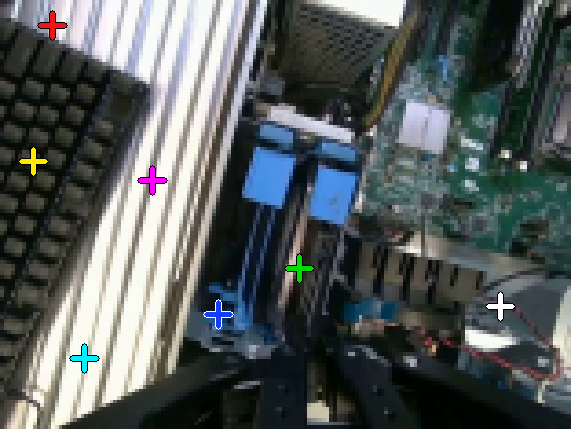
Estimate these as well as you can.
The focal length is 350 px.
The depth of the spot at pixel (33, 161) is 0.277 m.
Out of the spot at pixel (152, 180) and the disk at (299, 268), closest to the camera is the disk at (299, 268).
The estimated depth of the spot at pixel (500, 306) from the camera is 0.320 m.
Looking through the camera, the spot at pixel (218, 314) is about 0.208 m away.
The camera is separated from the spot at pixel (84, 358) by 0.326 m.
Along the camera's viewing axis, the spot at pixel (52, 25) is 0.309 m out.
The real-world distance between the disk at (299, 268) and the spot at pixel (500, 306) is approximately 0.239 m.
